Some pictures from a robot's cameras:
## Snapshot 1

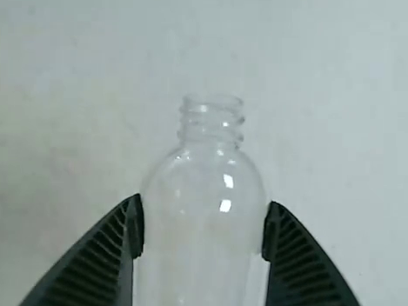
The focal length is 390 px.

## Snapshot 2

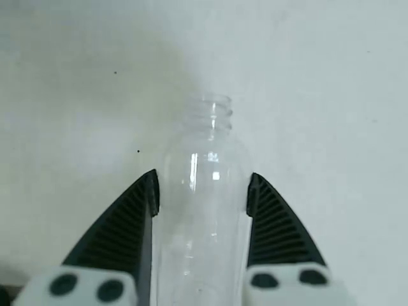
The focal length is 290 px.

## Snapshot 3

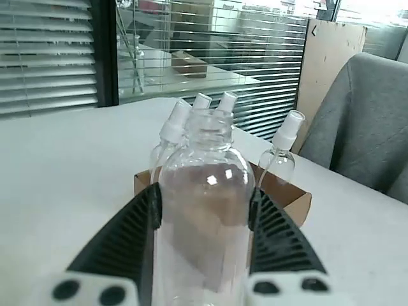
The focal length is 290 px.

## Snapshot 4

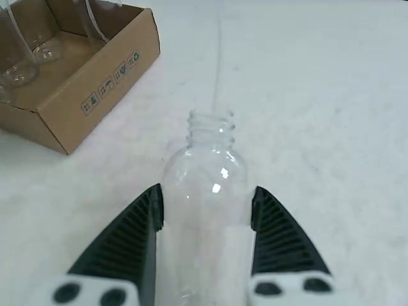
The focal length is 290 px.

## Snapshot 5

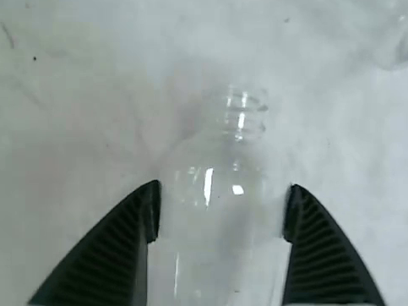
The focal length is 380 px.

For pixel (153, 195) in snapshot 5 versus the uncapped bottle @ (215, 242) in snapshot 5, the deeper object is the uncapped bottle @ (215, 242) in snapshot 5.
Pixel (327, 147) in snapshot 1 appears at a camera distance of 13.0 inches.
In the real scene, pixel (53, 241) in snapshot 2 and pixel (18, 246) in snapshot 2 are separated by 1.0 inches, point to point.
